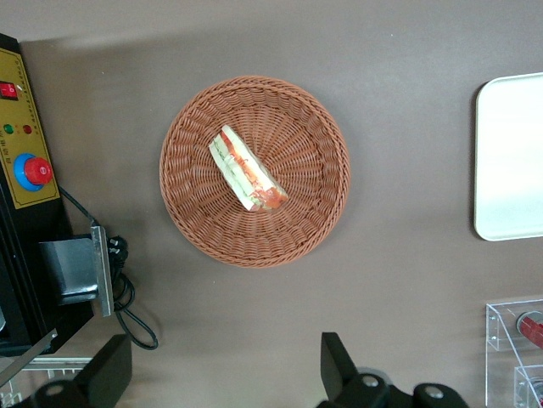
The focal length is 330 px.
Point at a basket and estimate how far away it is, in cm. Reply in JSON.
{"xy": [196, 221], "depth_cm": 54.6}
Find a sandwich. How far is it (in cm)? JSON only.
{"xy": [247, 170], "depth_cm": 45.4}
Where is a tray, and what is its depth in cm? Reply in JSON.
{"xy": [509, 162], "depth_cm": 53.7}
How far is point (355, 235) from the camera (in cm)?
57.5
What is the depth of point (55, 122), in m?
0.549
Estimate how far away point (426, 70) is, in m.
0.515
